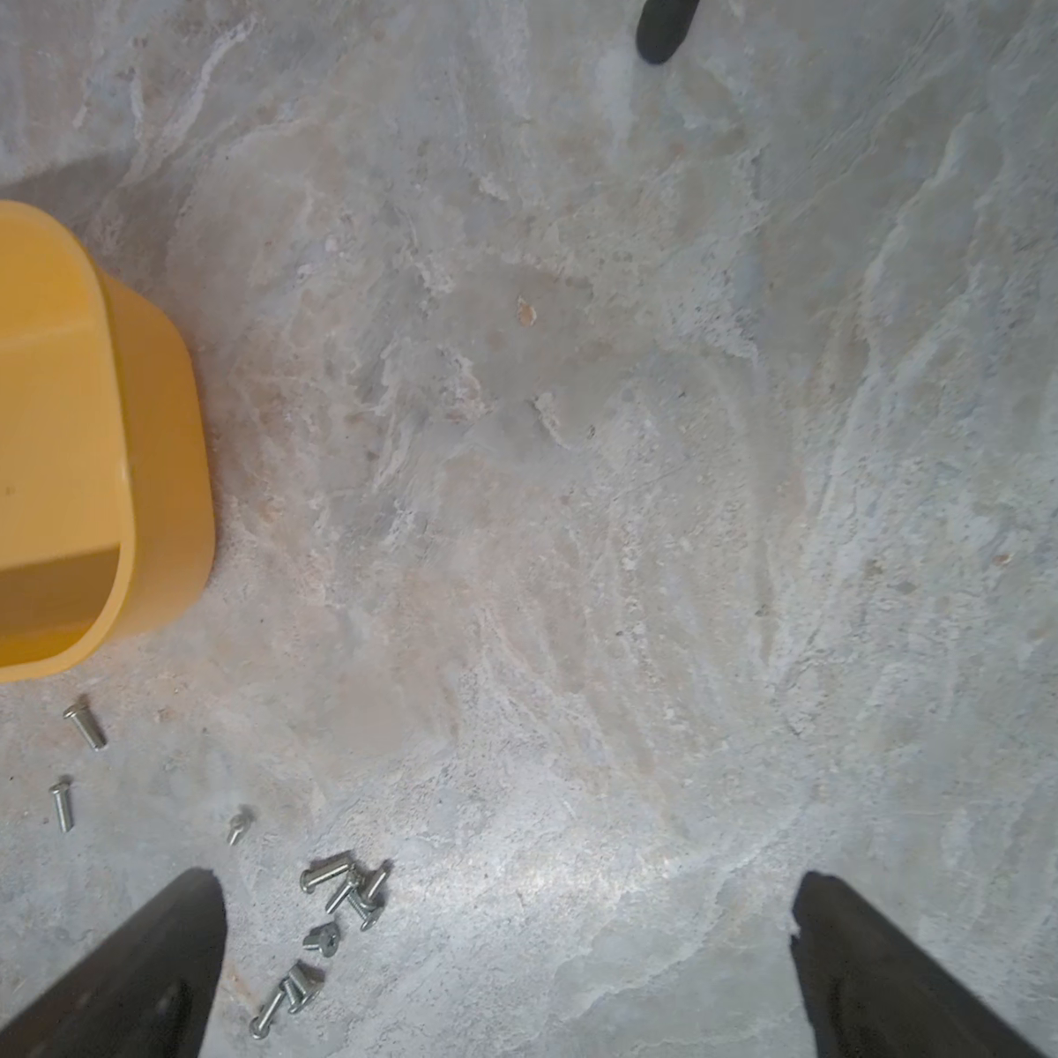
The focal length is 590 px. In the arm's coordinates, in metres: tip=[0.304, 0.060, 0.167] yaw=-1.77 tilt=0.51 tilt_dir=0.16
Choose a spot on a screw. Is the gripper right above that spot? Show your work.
Screw: at (77, 711)
Spot straight below the gripper: (582, 695)
Gap right in the image ~ -0.244 m
Gap up in the image ~ -0.017 m
Image right, in the arm's axes = (cos(yaw), sin(yaw)) = (cos(-1.77), sin(-1.77)) = (-0.198, -0.980)
Image up, in the arm's axes = (-sin(yaw), cos(yaw)) = (0.980, -0.198)
Move = gap right * image right + gap up * image up = -0.244 * (-0.198, -0.980) + (-0.017) * (0.980, -0.198) = (0.032, 0.242) m
Target = tip + move = (0.304, 0.060) + (0.032, 0.242) = (0.336, 0.302) m
Length of the move = sqrt(0.032**2 + 0.242**2) = 0.244 m
Lined up (within 0.02 m)? 0.244 >= 0.02, so no
